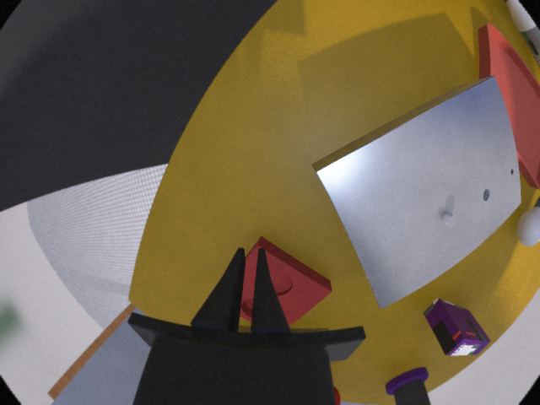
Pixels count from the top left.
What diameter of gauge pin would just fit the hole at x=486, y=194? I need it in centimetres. about 1 centimeter
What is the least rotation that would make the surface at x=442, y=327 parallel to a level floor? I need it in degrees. about 90°
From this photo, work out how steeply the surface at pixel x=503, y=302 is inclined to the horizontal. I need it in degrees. about 0°
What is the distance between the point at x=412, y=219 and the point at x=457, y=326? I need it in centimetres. about 16 centimeters
